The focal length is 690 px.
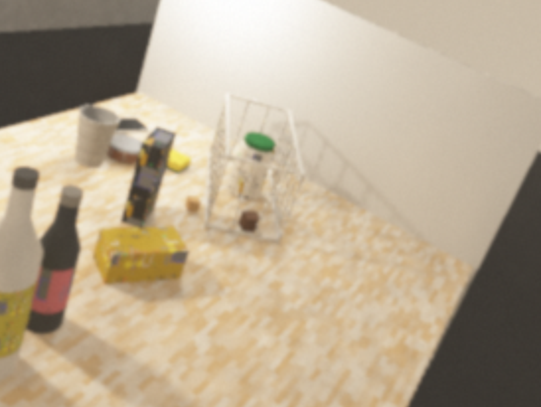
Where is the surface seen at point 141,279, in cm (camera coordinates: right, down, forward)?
(-22.0, 12.9, 124.1)

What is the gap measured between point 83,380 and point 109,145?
24.52 inches

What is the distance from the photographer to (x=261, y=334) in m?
1.22

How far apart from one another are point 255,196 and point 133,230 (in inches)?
16.18

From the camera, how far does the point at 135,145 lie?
5.230 feet

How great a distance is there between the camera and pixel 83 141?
148.4 cm

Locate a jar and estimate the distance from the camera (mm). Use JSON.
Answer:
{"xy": [239, 172], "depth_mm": 1573}

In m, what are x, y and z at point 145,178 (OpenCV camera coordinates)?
(-0.233, -0.049, 1.332)

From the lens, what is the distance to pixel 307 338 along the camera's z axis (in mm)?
1244

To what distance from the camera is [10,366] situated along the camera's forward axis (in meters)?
0.99

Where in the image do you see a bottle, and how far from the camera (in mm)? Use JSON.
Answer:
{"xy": [2, 287], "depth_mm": 901}

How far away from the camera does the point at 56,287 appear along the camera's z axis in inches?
40.82

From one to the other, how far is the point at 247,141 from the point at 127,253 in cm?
45.4

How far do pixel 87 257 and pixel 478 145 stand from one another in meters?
0.88

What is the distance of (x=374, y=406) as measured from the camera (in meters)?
1.15

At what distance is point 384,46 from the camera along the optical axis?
1.59m
